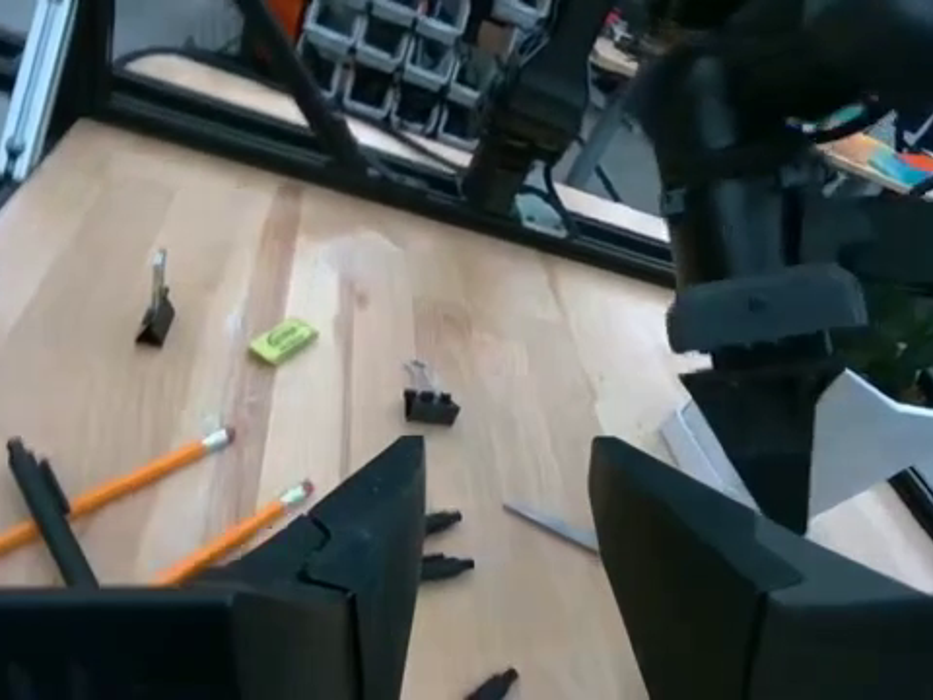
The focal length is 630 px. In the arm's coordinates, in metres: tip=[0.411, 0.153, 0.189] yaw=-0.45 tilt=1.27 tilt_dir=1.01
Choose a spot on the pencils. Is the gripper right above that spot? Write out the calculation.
Pencils: pixel (113, 485)
Spot straight below the gripper: below the picture
Gap right in the picture ≈ -0.108 m
Gap up in the picture ≈ 0.111 m
Picture right, in the arm's axes = (cos(yaw), sin(yaw)) = (cos(-0.45), sin(-0.45)) = (0.900, -0.435)
Picture up, in the arm's axes = (-sin(yaw), cos(yaw)) = (0.435, 0.900)
Move = gap right * picture right + gap up * picture up = -0.108 * (0.900, -0.435) + 0.111 * (0.435, 0.900) = (-0.049, 0.147) m
New position = tip + move = (0.411, 0.153) + (-0.049, 0.147) = (0.362, 0.300) m
Length of the move = sqrt((-0.049)^2 + 0.147^2) = 0.155 m
Lined up (within 0.02 m)? 0.155 >= 0.02, so no
